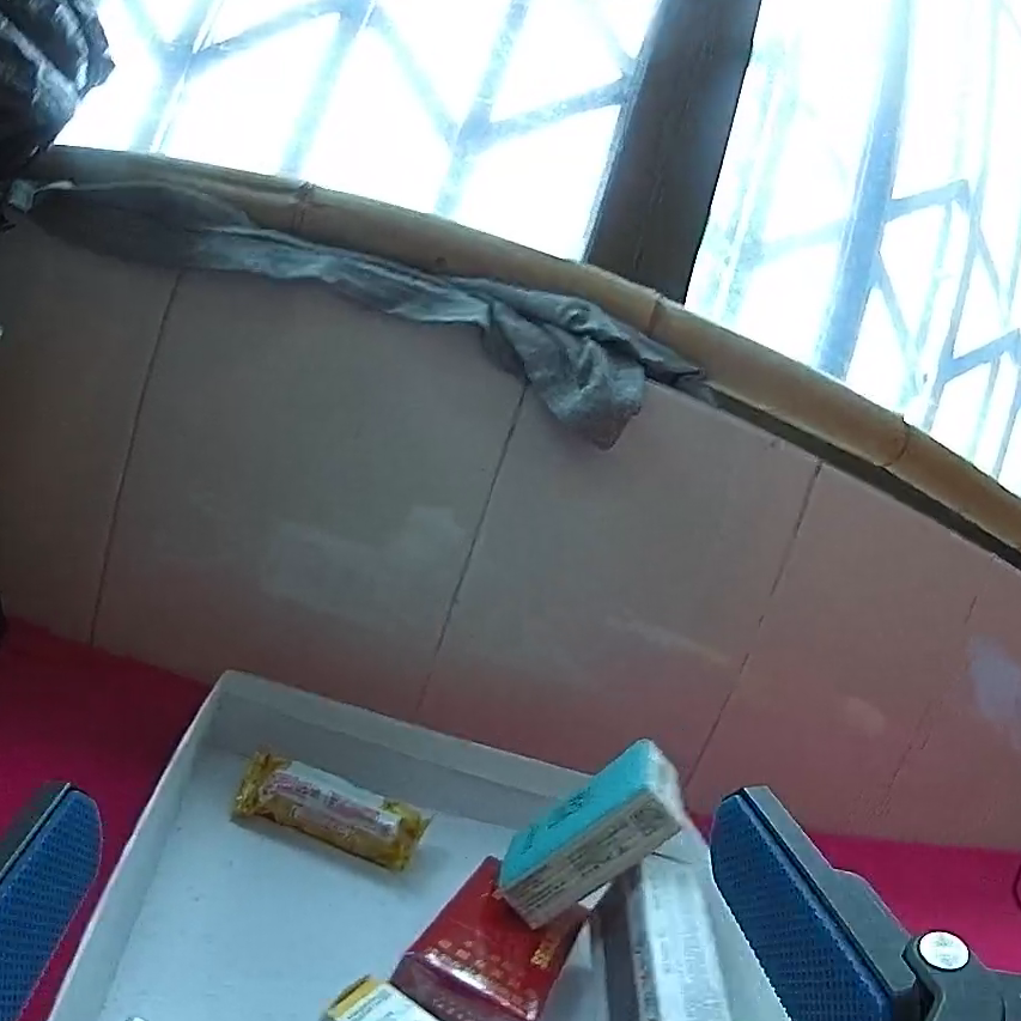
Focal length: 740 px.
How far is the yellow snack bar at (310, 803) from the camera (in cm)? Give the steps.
Physical span ≈ 8.3 cm
Endpoints: (242, 780), (420, 842)
Span in the image = sqrt((420 - 242)^2 + (842 - 780)^2) = 188 px
Depth = focal length * physical span / span in the image = 740 * 8.3 / 188 = 32.7 cm
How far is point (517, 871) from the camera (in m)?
0.27
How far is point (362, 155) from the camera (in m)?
0.54
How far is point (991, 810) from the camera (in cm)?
51.3
